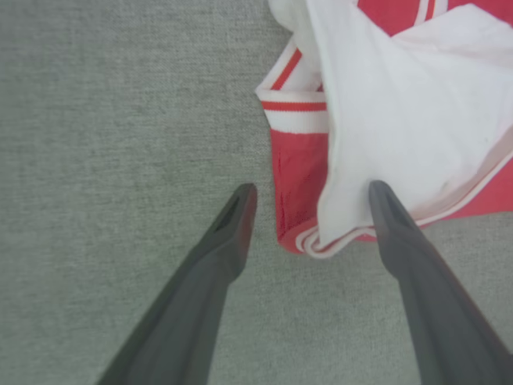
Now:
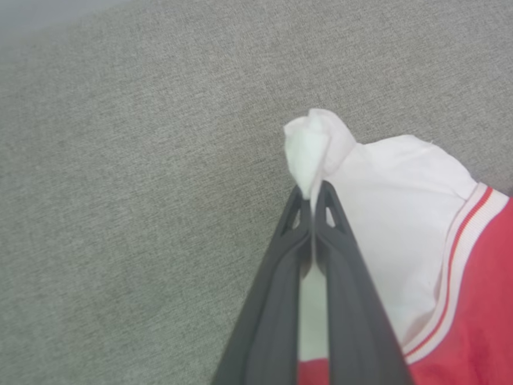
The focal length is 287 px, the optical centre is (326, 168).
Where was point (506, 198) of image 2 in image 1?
out of view
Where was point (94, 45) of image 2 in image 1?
out of view
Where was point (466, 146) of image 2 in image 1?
out of view
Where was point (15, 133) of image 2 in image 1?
out of view
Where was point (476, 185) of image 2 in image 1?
out of view
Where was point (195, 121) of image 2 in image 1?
out of view
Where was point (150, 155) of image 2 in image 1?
out of view
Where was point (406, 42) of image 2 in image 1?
out of view
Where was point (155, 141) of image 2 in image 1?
out of view
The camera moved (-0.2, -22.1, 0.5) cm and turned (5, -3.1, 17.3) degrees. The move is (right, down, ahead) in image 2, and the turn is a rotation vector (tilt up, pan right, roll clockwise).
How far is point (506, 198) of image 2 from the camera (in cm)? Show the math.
In image 1: out of view, so can't triangulate
Estimated depth ≈ 17.7 cm
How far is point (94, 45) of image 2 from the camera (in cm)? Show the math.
In image 1: out of view, so can't triangulate
Estimated depth ≈ 18.5 cm
